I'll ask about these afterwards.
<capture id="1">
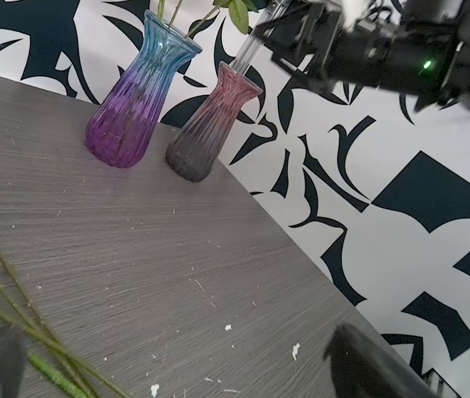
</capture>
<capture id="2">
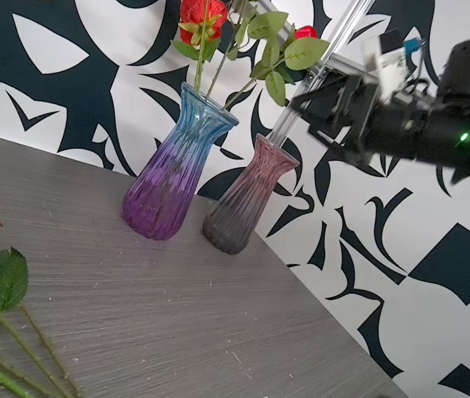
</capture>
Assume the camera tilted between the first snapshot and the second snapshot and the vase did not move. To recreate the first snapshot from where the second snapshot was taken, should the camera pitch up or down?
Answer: down
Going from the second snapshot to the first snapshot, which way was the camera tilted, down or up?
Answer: down
